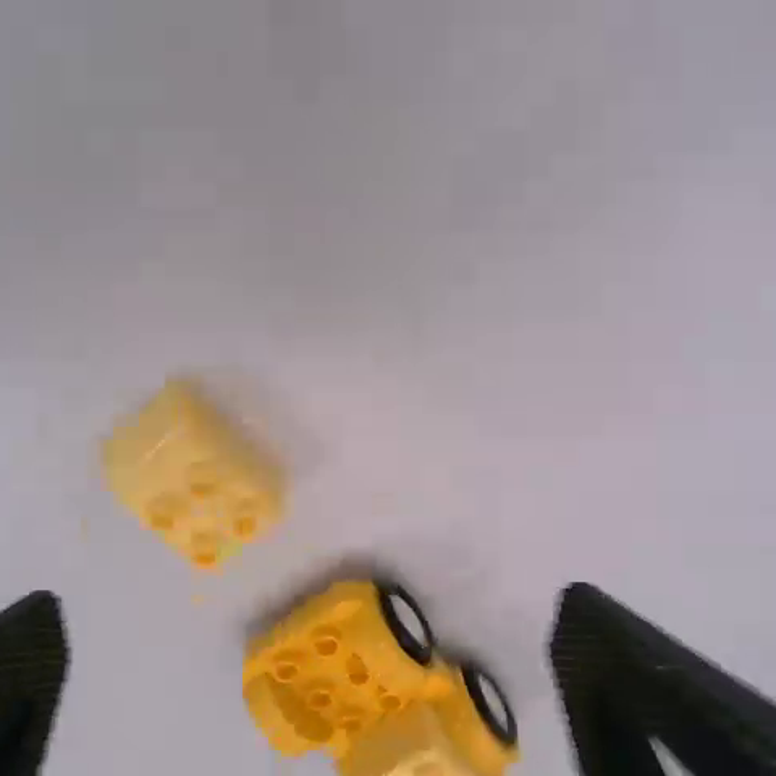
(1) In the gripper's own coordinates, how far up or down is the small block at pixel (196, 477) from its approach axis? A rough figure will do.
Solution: It's 2 centimetres down.
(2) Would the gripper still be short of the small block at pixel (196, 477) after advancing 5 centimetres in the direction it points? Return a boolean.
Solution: True
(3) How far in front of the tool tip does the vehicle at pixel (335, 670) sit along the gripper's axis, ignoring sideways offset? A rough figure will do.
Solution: Something like 6 centimetres.
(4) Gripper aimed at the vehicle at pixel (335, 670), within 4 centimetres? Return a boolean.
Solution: False
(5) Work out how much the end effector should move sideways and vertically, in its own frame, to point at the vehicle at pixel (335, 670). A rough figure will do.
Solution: You'd move 1 centimetre right and 9 centimetres down.
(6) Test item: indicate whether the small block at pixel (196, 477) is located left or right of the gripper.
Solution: Pretty sure it's left.
